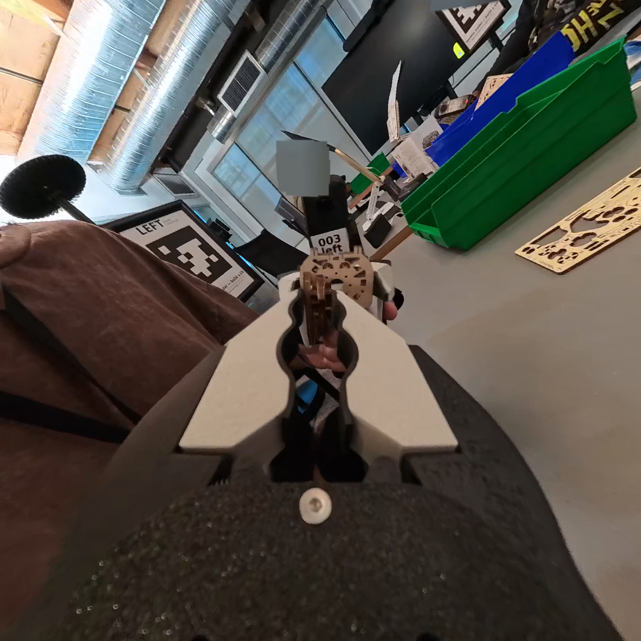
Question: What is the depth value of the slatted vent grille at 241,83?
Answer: 143.5 inches

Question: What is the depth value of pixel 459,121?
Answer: 32.6 inches

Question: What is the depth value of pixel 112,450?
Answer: 8.2 inches

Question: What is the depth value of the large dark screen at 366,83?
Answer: 121.2 inches

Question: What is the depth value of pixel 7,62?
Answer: 83.4 inches

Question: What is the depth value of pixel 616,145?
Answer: 14.2 inches

